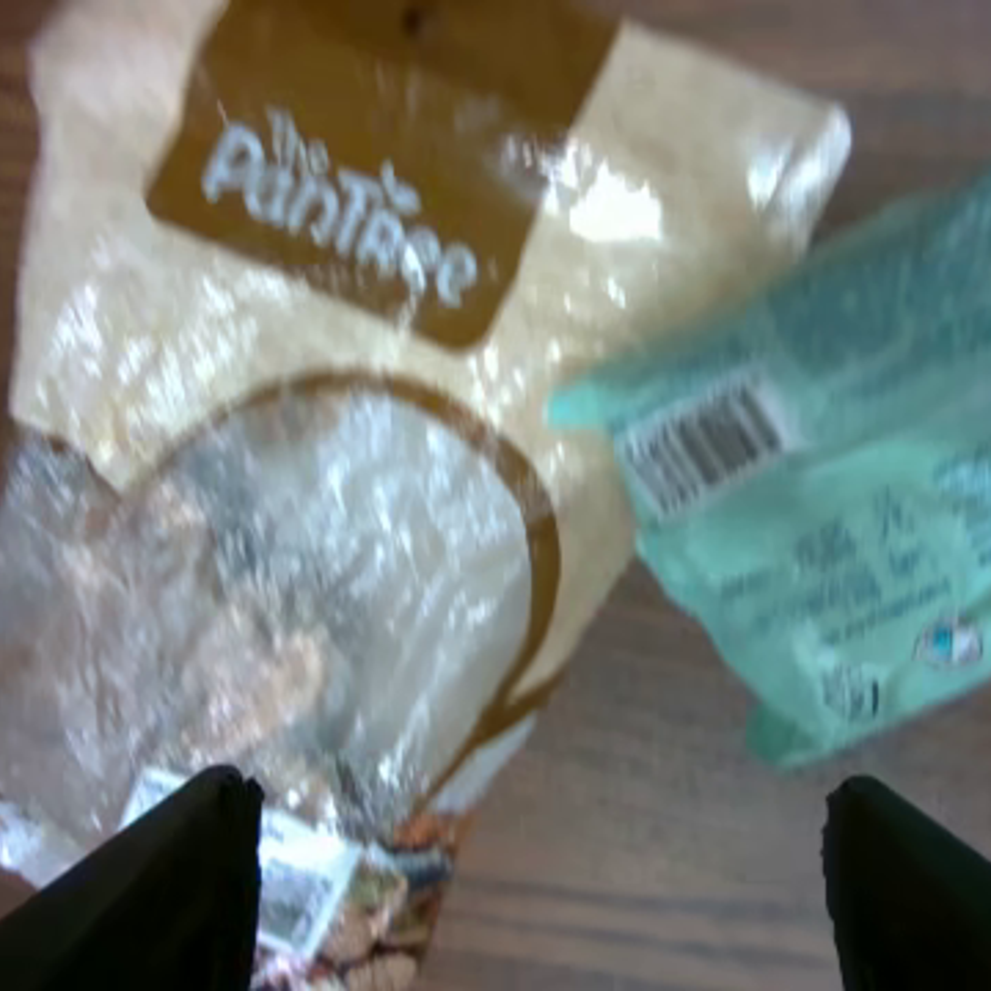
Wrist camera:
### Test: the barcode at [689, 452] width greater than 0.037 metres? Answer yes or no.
no

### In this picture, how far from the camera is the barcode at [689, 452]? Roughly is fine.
6 inches

